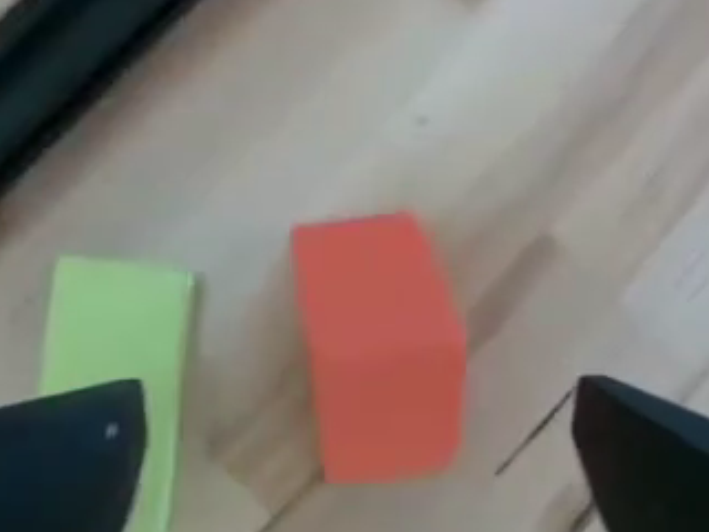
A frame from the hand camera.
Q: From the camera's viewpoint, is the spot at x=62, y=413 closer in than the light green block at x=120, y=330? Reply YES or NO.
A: YES
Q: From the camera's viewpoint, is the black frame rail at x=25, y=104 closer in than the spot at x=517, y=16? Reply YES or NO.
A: YES
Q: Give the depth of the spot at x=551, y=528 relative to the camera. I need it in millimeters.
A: 162 mm, roughly.
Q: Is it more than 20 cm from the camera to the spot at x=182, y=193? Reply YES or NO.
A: NO
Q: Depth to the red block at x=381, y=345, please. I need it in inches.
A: The red block at x=381, y=345 sits about 5.6 in away.
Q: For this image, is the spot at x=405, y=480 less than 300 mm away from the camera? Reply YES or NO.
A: YES
